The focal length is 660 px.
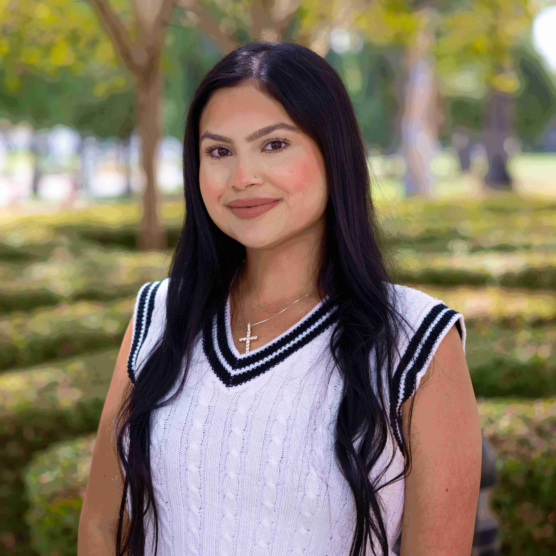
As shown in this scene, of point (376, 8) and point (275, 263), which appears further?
point (376, 8)

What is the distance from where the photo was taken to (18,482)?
382cm

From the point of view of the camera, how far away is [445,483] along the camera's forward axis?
5.17ft

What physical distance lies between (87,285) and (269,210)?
544 cm

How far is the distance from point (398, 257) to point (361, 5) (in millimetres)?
5871

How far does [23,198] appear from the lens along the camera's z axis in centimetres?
3538

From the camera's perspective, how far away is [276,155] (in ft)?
5.63

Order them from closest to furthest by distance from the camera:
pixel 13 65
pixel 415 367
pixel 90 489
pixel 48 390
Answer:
pixel 415 367, pixel 90 489, pixel 48 390, pixel 13 65

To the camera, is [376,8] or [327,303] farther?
[376,8]

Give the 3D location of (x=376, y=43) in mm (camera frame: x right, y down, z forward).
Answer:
(2314, -5548, 15656)

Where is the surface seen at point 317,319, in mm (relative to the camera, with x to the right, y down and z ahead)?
(108, 116, 1833)

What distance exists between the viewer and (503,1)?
1062 centimetres

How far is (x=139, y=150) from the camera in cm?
1034

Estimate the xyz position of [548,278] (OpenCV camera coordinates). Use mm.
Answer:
(3115, 8, 7633)

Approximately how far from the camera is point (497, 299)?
606cm

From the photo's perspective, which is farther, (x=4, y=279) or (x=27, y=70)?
(x=27, y=70)

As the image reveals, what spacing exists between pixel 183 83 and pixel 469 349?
26.2 m

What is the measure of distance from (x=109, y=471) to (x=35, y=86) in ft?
82.3

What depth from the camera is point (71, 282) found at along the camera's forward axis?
6.85 meters

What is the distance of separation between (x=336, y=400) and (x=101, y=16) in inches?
328

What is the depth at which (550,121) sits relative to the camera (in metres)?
41.8

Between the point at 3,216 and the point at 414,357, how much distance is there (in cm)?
1781

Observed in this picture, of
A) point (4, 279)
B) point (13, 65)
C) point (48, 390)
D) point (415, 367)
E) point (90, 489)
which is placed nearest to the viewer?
point (415, 367)
